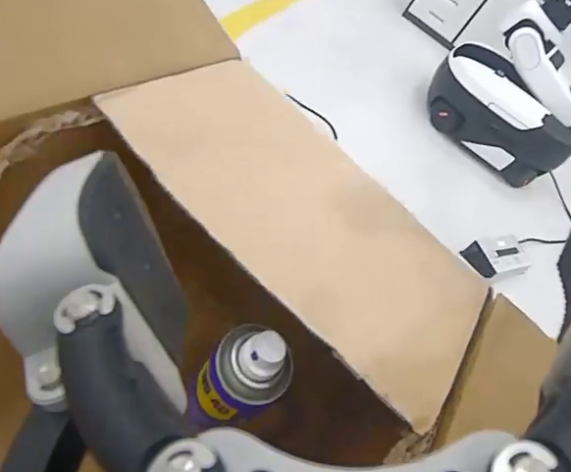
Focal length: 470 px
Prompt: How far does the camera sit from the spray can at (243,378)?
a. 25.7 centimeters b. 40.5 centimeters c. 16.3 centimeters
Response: a. 25.7 centimeters

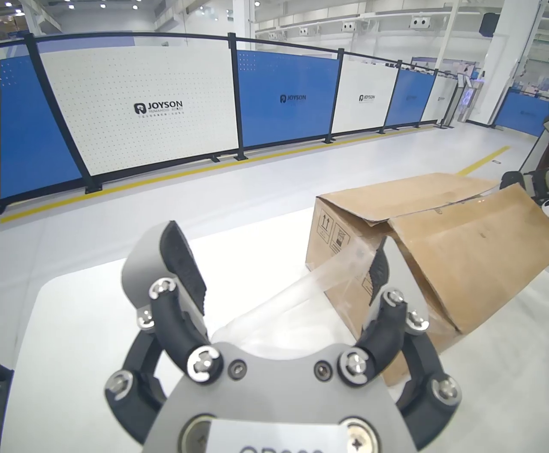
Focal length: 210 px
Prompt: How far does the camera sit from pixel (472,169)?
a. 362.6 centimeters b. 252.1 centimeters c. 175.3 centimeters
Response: b. 252.1 centimeters

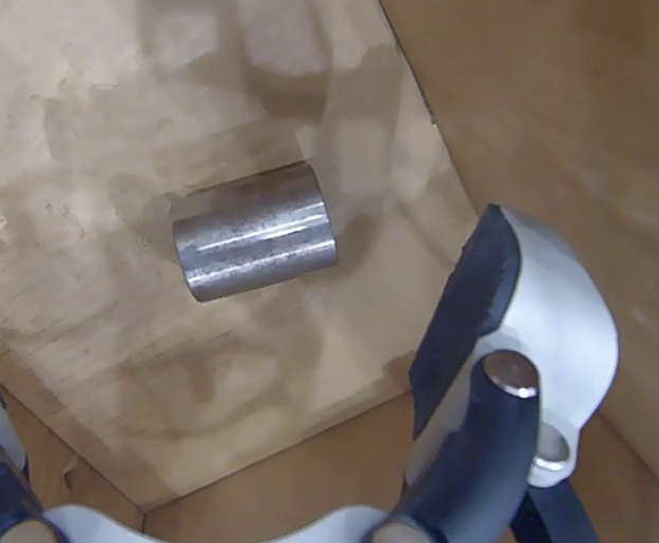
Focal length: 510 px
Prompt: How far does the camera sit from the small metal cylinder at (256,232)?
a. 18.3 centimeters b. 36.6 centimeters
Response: a. 18.3 centimeters

